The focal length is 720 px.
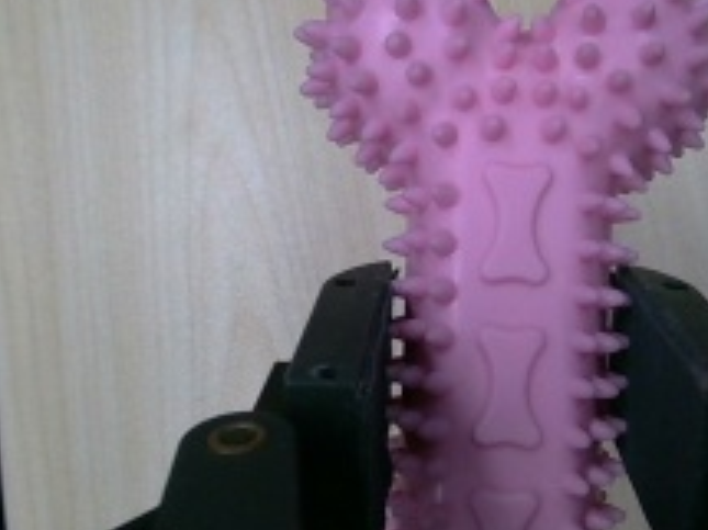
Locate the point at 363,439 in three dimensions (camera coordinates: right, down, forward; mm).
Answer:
(1, 17, 70)

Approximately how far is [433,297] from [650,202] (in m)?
0.112

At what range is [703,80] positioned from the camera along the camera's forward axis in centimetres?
8.1

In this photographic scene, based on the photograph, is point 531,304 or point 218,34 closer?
point 531,304

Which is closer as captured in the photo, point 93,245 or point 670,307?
point 670,307

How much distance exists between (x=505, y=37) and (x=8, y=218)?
165 millimetres

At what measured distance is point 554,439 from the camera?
0.247 feet

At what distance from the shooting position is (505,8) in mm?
184

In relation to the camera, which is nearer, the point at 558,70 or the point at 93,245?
the point at 558,70

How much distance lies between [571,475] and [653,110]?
0.042 meters

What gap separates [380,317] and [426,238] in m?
0.011

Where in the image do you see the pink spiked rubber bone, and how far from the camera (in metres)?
[508,281], 0.078 metres

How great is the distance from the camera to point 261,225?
7.45 inches

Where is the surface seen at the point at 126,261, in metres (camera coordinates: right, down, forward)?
(-0.059, -0.001, 0.195)

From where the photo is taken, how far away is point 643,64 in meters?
0.079

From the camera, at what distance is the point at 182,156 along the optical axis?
0.196 meters

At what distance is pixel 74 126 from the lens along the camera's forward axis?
0.204m

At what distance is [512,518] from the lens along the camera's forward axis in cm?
7.5
